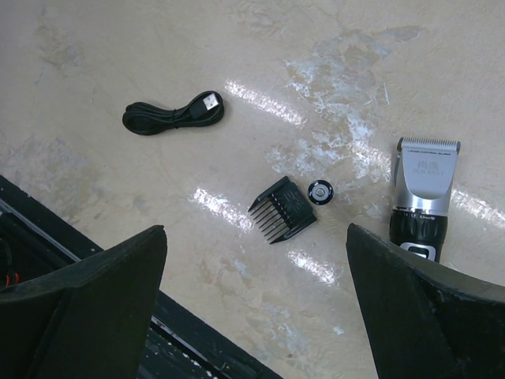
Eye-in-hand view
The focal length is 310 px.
**Question:** If this photo were mirrored left-to-right, would the slim black hair clipper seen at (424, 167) then appear to the right of the black guide comb?
Options: no | yes
**Answer:** no

**Question:** If you subtract the horizontal image position of the black guide comb from that of the slim black hair clipper, measured from the left edge, is the result positive?
Options: no | yes
**Answer:** yes

